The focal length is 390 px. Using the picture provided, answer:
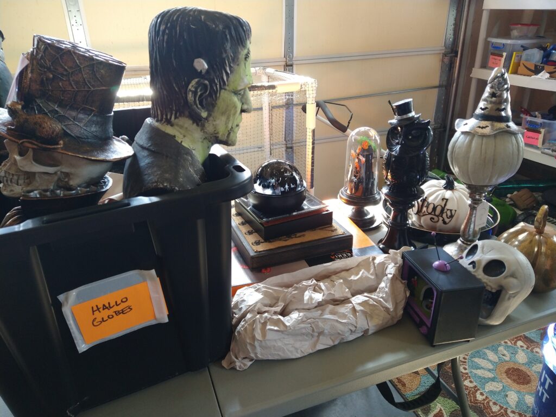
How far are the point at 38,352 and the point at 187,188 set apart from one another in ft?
0.89

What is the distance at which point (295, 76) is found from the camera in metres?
1.35

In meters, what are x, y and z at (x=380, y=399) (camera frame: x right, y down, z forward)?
(0.35, 0.66, 1.34)

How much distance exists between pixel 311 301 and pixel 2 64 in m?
0.68

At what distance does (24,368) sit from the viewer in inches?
18.6

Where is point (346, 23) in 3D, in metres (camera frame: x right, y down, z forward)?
(0.41, -1.10, 2.30)

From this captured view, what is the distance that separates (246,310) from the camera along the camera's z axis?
672 millimetres

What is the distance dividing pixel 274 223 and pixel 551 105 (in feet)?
7.08

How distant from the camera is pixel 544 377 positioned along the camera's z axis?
3.59 feet

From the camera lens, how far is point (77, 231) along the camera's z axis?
42 centimetres

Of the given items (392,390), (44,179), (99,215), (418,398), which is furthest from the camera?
(392,390)

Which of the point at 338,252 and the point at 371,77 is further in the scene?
the point at 371,77

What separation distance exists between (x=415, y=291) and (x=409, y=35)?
228 centimetres

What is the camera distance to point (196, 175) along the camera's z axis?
1.95 ft

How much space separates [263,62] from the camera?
2160 mm

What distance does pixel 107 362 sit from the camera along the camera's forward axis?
1.78ft

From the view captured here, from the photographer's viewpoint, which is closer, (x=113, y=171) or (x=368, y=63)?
(x=113, y=171)

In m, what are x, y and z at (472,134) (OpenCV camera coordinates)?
(0.37, -0.14, 0.74)

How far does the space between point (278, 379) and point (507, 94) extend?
2.14ft

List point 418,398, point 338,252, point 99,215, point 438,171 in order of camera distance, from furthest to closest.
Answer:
point 438,171 → point 338,252 → point 418,398 → point 99,215

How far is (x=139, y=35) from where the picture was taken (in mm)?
1961

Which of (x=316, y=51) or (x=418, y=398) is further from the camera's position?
(x=316, y=51)

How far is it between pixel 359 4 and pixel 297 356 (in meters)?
2.25
